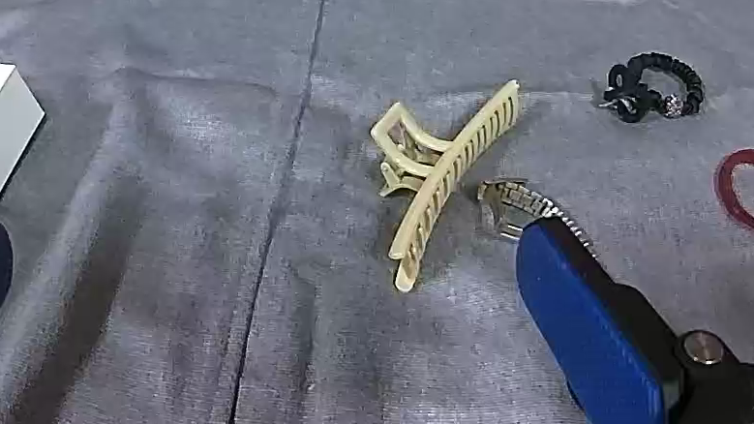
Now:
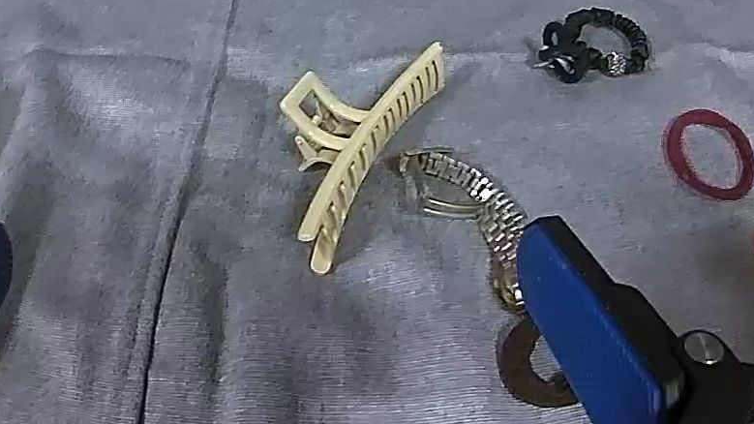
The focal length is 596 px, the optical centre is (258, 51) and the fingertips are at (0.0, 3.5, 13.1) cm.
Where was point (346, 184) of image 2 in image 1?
[432, 208]
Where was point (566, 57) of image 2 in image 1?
[630, 98]
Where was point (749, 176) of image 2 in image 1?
out of view
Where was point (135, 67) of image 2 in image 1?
[225, 90]
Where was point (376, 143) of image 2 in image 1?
[457, 172]
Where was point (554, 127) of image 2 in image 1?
[618, 163]
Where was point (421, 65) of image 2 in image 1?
[499, 101]
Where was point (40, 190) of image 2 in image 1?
[131, 203]
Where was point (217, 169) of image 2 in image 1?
[305, 191]
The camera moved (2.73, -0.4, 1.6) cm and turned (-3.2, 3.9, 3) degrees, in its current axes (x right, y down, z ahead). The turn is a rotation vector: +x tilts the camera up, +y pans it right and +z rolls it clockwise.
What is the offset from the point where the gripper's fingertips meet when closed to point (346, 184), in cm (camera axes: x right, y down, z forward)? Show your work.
Match in image 1: (432, 208)
Lens distortion: too large to triangulate
Depth ≈ 25.2 cm
Right of the camera ≈ 3.8 cm
Down from the camera ≈ 5.8 cm
Offset = (right, down, depth) - fingertips = (3.8, 5.8, 25.2) - (0.0, 3.5, 13.1) = (3.8, 2.3, 12.1) cm
Would closing now pinch that exact spot? no
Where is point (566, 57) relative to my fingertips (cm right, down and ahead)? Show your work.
Match in image 1: (630, 98)
Lens distortion: too large to triangulate
Depth ≈ 29.2 cm
Right of the camera ≈ 16.7 cm
Down from the camera ≈ 0.3 cm
Offset = (right, down, depth) - fingertips = (16.7, 0.3, 29.2) - (0.0, 3.5, 13.1) = (16.7, -3.2, 16.1) cm
Would closing now pinch that exact spot? no
